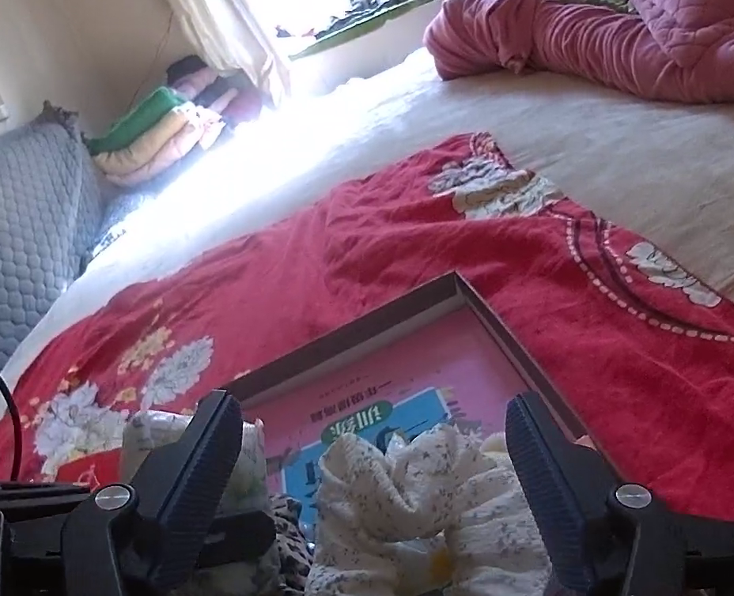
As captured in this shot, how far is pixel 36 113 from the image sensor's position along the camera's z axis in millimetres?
1798

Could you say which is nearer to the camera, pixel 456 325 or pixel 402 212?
pixel 456 325

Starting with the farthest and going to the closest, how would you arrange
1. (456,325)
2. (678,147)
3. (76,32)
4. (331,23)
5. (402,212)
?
(331,23) > (76,32) > (402,212) > (678,147) > (456,325)

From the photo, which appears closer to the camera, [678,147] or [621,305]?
[621,305]

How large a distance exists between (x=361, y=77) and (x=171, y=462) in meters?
2.958

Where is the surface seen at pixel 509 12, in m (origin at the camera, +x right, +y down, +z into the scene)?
(0.271, -0.543, 0.789)

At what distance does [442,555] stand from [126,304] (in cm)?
69.4

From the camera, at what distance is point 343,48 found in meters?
2.660

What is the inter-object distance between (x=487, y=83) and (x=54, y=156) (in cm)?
158.1

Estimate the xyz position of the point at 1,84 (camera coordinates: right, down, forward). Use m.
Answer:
(-1.642, -0.919, 1.565)

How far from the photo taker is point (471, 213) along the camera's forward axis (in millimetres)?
482

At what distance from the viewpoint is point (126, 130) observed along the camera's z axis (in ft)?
5.915

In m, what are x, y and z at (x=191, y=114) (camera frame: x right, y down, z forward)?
(-0.741, -0.762, 1.858)

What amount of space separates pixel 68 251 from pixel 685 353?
1644 mm

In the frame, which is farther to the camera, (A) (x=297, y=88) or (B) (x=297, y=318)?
(A) (x=297, y=88)

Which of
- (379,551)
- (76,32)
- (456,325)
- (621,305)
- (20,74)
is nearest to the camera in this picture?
(379,551)

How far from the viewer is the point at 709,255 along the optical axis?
0.881 feet

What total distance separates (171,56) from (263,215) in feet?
7.508

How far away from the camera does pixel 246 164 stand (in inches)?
52.11

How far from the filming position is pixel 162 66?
2.479 m

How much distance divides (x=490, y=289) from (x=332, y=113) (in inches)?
45.62

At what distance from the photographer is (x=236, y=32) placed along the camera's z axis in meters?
2.349

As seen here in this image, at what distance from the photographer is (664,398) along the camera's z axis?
213 mm
